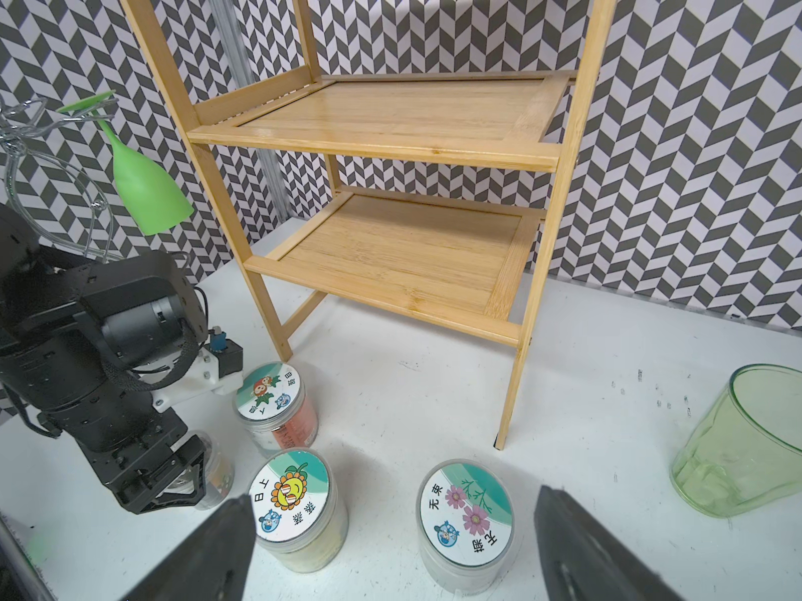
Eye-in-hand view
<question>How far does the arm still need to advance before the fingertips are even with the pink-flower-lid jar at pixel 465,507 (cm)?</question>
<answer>Approx. 12.1 cm</answer>
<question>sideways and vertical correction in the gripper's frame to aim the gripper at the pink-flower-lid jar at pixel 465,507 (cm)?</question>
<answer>Right by 7.4 cm and down by 17.1 cm</answer>
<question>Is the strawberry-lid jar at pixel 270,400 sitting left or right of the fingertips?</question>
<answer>Left</answer>
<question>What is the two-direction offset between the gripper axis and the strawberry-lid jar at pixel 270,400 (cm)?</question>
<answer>Left by 11.7 cm and down by 15.8 cm</answer>
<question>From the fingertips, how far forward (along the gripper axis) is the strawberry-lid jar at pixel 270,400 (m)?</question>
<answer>Approx. 0.229 m</answer>
